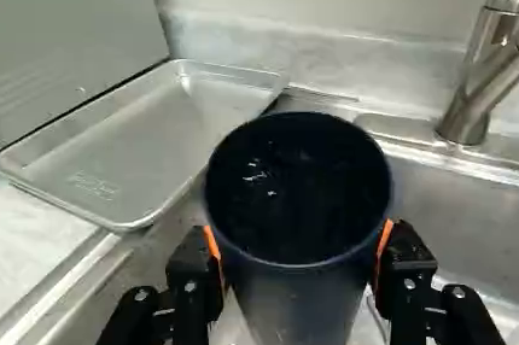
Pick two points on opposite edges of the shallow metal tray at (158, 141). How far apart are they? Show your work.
Real size ≈ 33.6 cm
Opposite edges: (48, 201), (282, 76)
Apparent size = √((282 − 48)² + (201 − 76)²) = 265 px
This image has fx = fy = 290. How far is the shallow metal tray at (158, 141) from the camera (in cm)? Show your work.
Distance from the camera = focal length × real size / apparent size = 290 × 33.6 / 265 = 36.8 cm
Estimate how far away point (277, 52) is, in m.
0.475
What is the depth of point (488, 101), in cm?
29.2
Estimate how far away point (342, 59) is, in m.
0.443
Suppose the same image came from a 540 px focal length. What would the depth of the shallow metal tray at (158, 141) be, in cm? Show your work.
Distance from the camera = focal length × real size / apparent size = 540 × 33.6 / 265 = 68.5 cm
